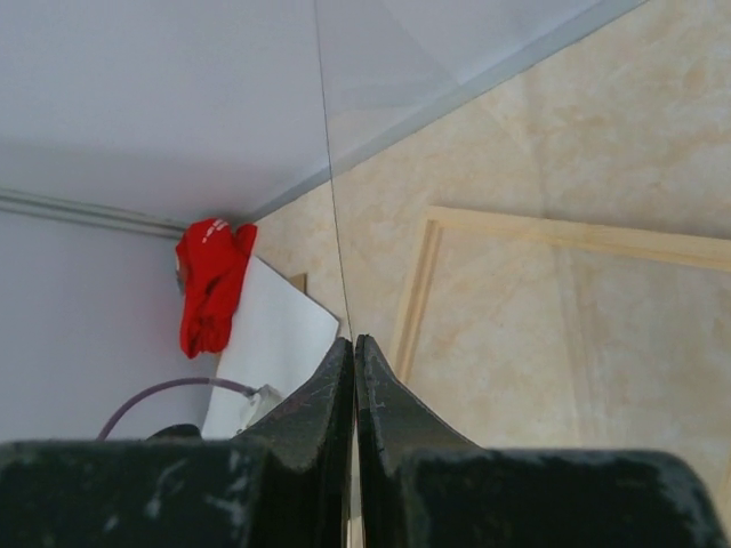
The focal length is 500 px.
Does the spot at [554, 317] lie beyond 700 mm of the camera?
no
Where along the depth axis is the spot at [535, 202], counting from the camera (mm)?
456 mm
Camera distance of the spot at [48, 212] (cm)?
83.8 cm
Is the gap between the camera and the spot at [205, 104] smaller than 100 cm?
yes
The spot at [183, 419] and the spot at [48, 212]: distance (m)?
0.436 m
